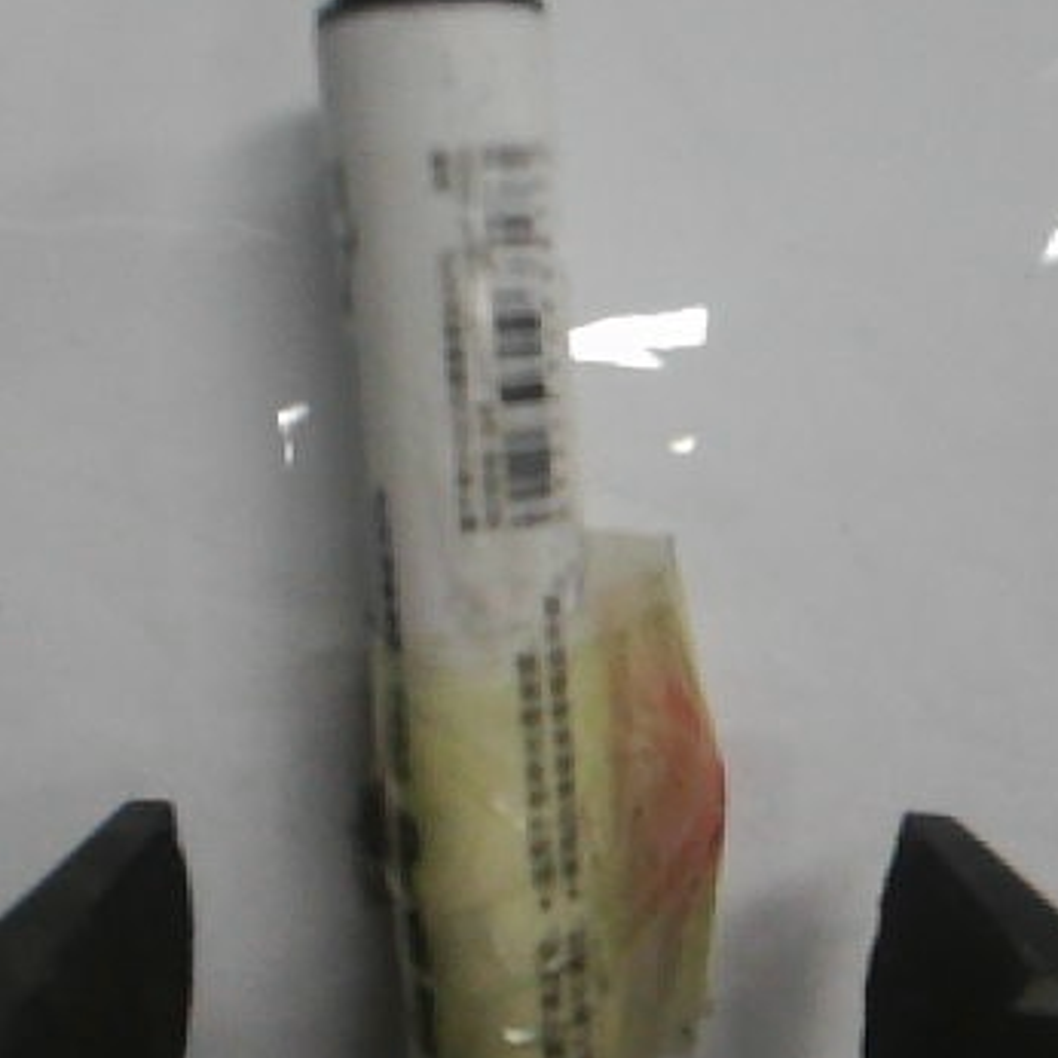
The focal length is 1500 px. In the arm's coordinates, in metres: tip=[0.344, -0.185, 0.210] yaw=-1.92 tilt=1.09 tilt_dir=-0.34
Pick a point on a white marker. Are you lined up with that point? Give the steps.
White marker: at (478, 365)
Spot straight below the gripper: (532, 914)
Gap right in the picture ≈ -0.005 m
Gap up in the picture ≈ 0.020 m
Picture right, in the arm's axes = (cos(yaw), sin(yaw)) = (cos(-1.92), sin(-1.92)) = (-0.342, -0.940)
Picture up, in the arm's axes = (-sin(yaw), cos(yaw)) = (0.940, -0.342)
Move = gap right × picture right + gap up × picture up = -0.005 × (-0.342, -0.940) + 0.020 × (0.940, -0.342) = (0.021, -0.002) m
Target = tip + move = (0.344, -0.185) + (0.021, -0.002) = (0.365, -0.187) m
Length of the move = √(0.021² + (-0.002)²) = 0.021 m
Lined up (within 0.02 m)? 0.021 ≥ 0.02, so no
